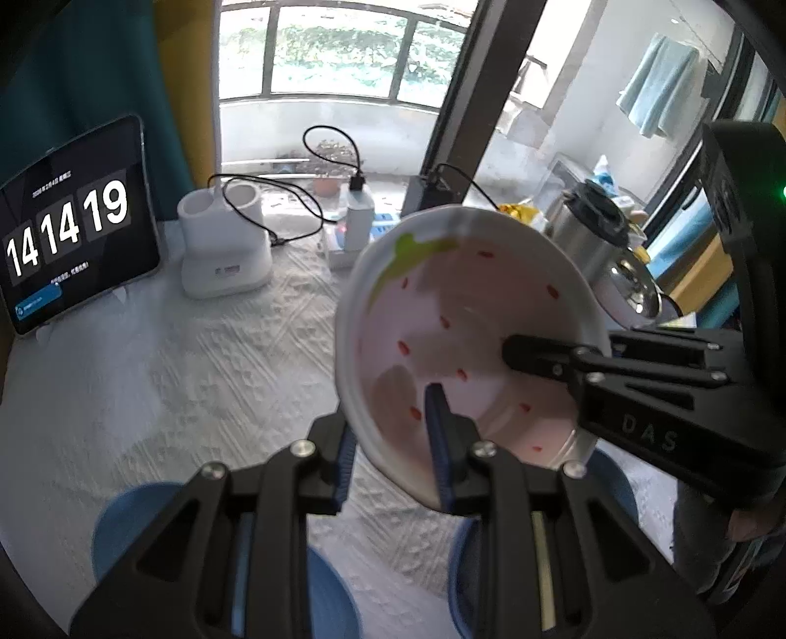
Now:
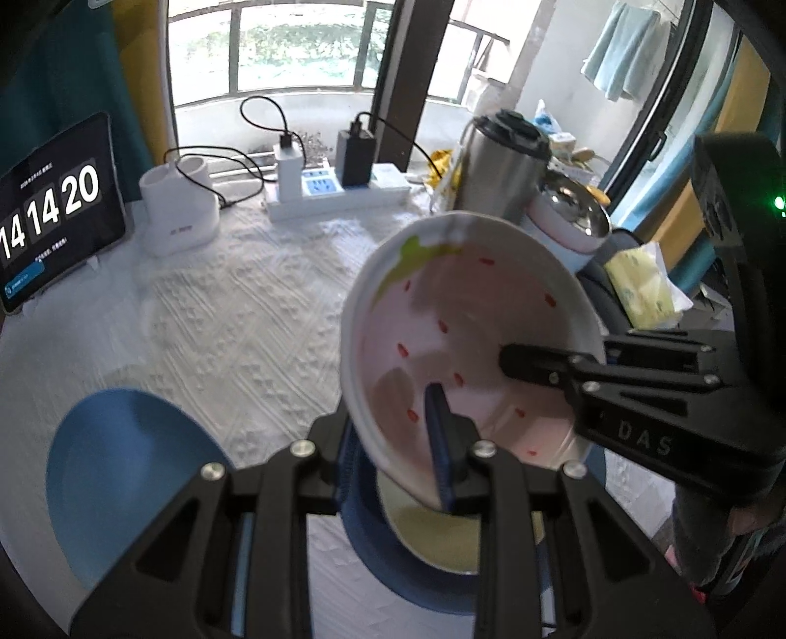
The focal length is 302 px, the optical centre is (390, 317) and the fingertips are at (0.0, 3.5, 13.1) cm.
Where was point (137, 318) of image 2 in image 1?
[180, 374]
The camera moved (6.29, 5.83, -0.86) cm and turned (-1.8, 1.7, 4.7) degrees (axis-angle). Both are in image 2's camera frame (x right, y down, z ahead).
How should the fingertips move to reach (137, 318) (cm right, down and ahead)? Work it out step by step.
Same point in image 1: (180, 374)
Lens distortion: too large to triangulate
Depth by eye ≈ 21.8 cm
Right of the camera ≈ -24.8 cm
Down from the camera ≈ 0.1 cm
Offset = (right, down, depth) − fingertips = (-24.8, 0.1, 21.8) − (0.0, 3.5, 13.1) = (-24.8, -3.4, 8.7) cm
If I closed now, would that point be between the fingertips? no
